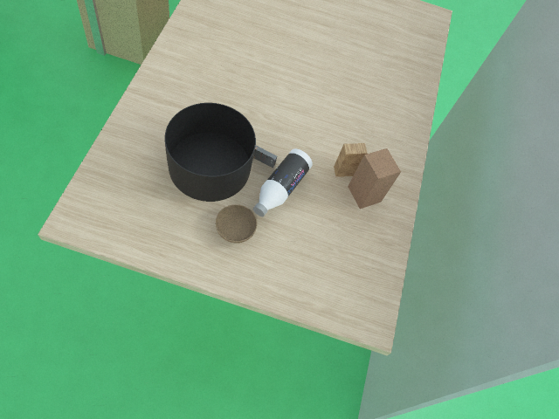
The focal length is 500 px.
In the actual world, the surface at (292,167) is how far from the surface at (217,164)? 18.0 cm
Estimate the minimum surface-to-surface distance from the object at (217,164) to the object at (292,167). 4.0 cm
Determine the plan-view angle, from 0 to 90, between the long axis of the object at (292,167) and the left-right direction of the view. 57°
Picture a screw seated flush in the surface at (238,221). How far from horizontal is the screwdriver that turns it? 90°
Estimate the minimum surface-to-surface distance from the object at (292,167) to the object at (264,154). 1.5 cm
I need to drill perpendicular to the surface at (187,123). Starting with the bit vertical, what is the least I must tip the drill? 89°
